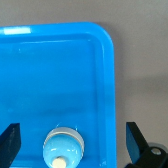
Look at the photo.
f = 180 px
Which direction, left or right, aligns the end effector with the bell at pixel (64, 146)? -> Left.
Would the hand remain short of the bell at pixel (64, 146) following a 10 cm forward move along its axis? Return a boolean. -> False
